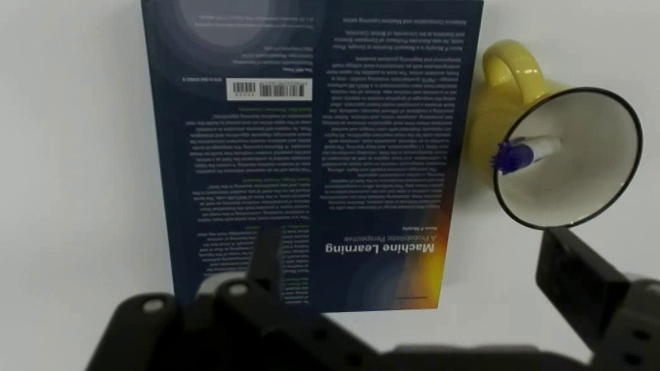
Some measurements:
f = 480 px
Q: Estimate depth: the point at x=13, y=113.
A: 0.334m
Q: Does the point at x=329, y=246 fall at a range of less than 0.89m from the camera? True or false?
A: True
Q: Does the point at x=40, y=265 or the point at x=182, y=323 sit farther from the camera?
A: The point at x=40, y=265
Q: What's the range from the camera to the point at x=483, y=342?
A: 0.468m
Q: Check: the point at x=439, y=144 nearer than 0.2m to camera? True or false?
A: False
